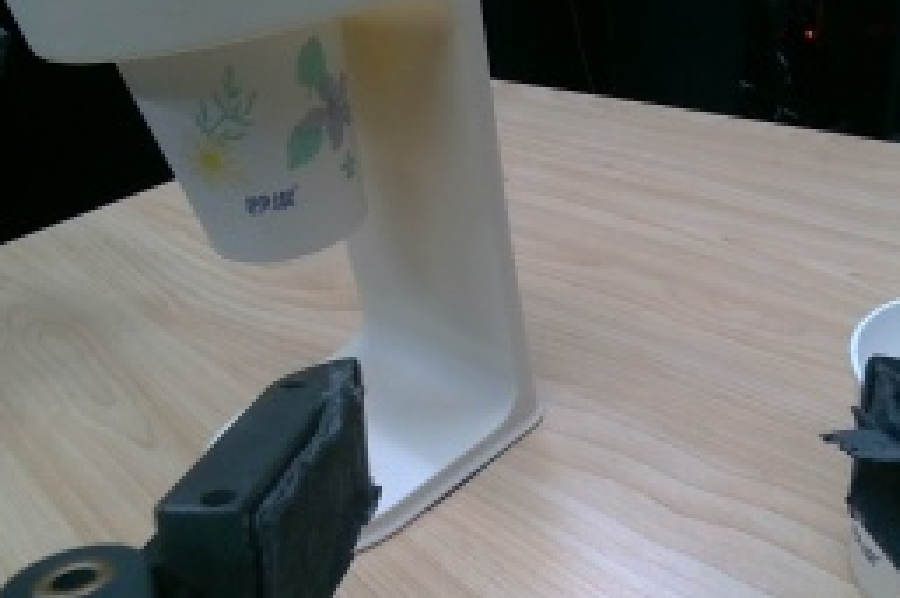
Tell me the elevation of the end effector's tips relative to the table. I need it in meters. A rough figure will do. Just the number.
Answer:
0.13
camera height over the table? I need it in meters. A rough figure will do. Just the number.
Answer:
0.20
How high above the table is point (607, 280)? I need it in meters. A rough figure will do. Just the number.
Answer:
0.00
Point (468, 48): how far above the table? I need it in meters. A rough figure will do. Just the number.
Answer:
0.15
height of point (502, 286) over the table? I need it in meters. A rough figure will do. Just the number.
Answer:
0.07
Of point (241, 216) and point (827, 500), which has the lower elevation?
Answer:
point (827, 500)
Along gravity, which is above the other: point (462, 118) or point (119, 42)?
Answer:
point (119, 42)
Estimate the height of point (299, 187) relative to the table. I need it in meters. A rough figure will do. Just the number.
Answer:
0.12
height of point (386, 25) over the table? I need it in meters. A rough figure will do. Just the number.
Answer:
0.16
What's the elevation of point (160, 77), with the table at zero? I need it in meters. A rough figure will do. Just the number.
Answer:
0.16
